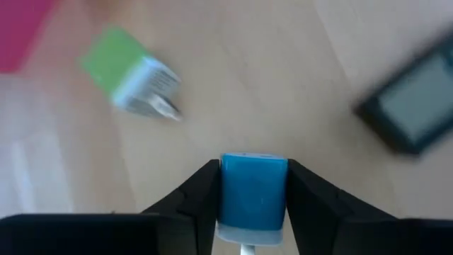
If the dark flat block at column 414, row 114 were knocked directly away from the small blue rectangular block at column 253, row 195, would it slide toward the right or left edge of the picture? Answer in JSON.
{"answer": "right"}
Suppose a tracker confused the two and placed the dark flat block at column 414, row 114 at the small blue rectangular block at column 253, row 195's location. In the image, is its error toward the left or right? Answer in JSON.
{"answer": "left"}
If this photo were placed immediately to the right of another photo, would the green-and-white plug block at column 131, row 73 be closer to the join than to this photo's outer edge? Answer in JSON.
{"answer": "yes"}
Which of the green-and-white plug block at column 131, row 73 or the dark flat block at column 414, row 114 sits with a smaller gap to the image's lower border? Answer in JSON.
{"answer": "the dark flat block"}
